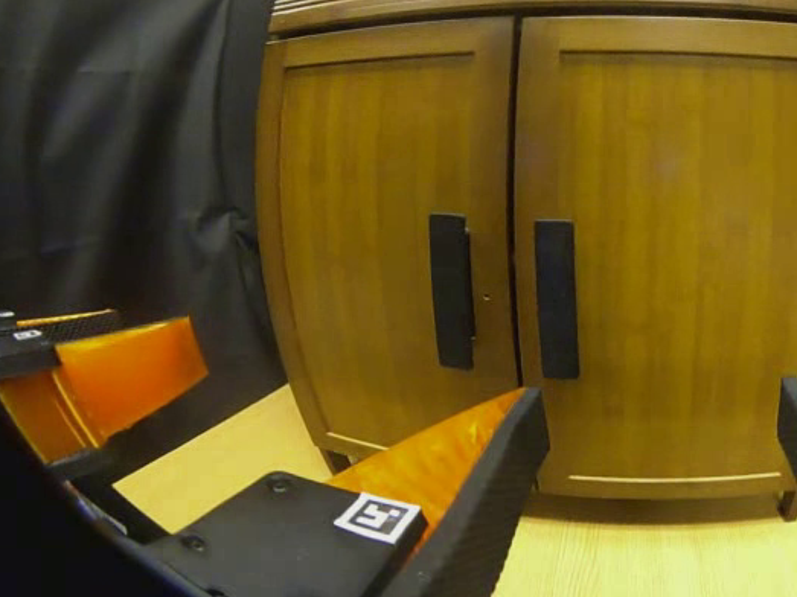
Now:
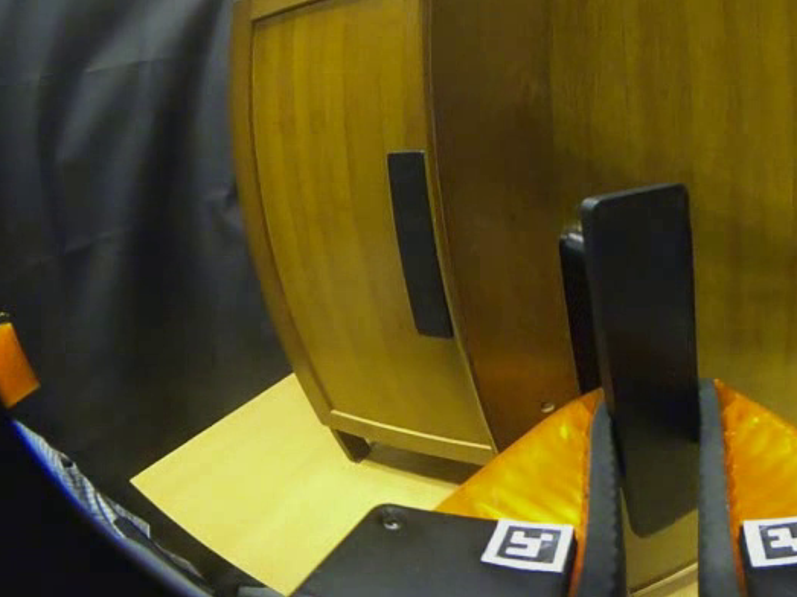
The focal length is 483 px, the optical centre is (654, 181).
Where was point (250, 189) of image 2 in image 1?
[271, 225]
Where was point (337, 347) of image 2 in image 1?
[344, 375]
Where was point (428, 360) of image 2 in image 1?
[441, 391]
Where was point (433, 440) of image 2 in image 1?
hidden
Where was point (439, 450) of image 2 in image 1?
hidden
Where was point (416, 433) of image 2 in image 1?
hidden
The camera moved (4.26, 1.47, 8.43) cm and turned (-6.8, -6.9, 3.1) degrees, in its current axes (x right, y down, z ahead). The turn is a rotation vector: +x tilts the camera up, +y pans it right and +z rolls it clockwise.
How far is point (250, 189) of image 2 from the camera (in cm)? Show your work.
Same point in image 1: (271, 225)
Lens distortion: too large to triangulate
Estimated depth ≈ 33.3 cm
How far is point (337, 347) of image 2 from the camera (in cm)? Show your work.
Same point in image 1: (344, 375)
Lens distortion: too large to triangulate
Estimated depth ≈ 36.8 cm
